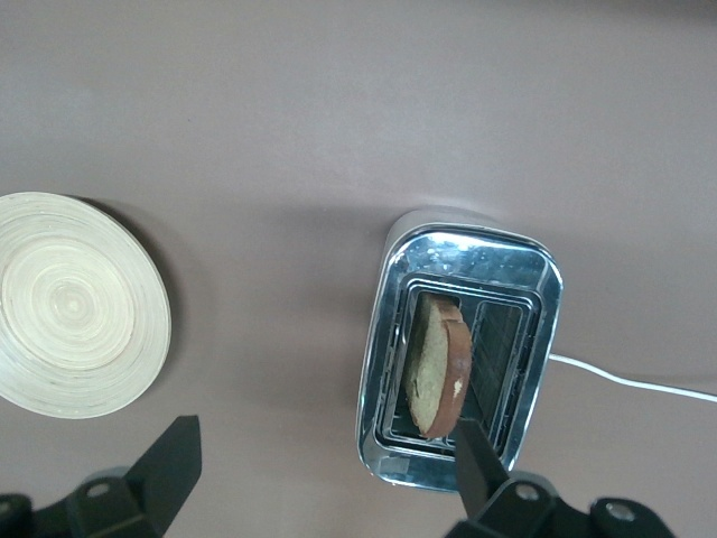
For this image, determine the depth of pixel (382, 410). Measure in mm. 397
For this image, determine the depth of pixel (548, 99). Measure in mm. 494
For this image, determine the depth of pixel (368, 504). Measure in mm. 625
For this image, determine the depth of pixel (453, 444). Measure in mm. 400
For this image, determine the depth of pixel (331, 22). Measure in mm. 493
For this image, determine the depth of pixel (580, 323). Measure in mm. 546
